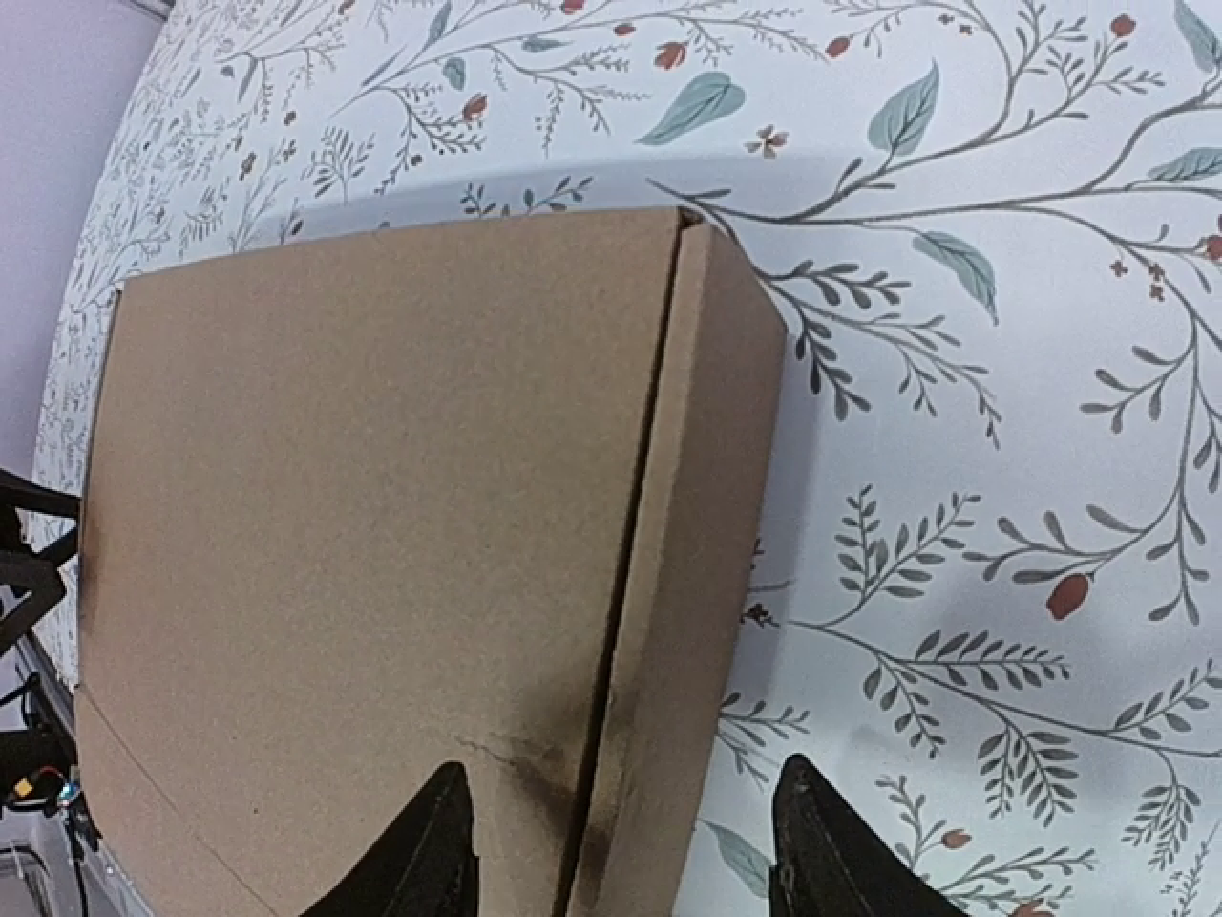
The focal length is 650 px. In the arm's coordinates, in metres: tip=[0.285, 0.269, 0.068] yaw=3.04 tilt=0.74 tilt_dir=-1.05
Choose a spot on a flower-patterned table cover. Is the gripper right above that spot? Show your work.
Flower-patterned table cover: pixel (969, 190)
Going straight down, the gripper lands at: (650, 770)
Error right in the picture ≈ 0.066 m
Error up in the picture ≈ 0.119 m
Picture right, in the arm's axes = (cos(yaw), sin(yaw)) = (cos(3.04), sin(3.04)) = (-0.995, 0.101)
Picture up, in the arm's axes = (-sin(yaw), cos(yaw)) = (-0.101, -0.995)
Move = error right · picture right + error up · picture up = 0.066 · (-0.995, 0.101) + 0.119 · (-0.101, -0.995) = (-0.078, -0.112) m
Target = tip + move = (0.285, 0.269) + (-0.078, -0.112) = (0.207, 0.157) m
Length of the move = √((-0.078)² + (-0.112)²) = 0.136 m
Lined up (within 0.02 m)? 0.136 ≥ 0.02, so no
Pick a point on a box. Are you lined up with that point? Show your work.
Box: pixel (426, 486)
Going straight down, the gripper lands at: (650, 770)
Error right in the picture ≈ -0.040 m
Error up in the picture ≈ 0.050 m
Picture right, in the arm's axes = (cos(yaw), sin(yaw)) = (cos(3.04), sin(3.04)) = (-0.995, 0.101)
Picture up, in the arm's axes = (-sin(yaw), cos(yaw)) = (-0.101, -0.995)
Move = error right · picture right + error up · picture up = -0.040 · (-0.995, 0.101) + 0.050 · (-0.101, -0.995) = (0.035, -0.054) m
Target = tip + move = (0.285, 0.269) + (0.035, -0.054) = (0.320, 0.215) m
Length of the move = √(0.035² + (-0.054)²) = 0.064 m
Lined up (within 0.02 m)? 0.064 ≥ 0.02, so no
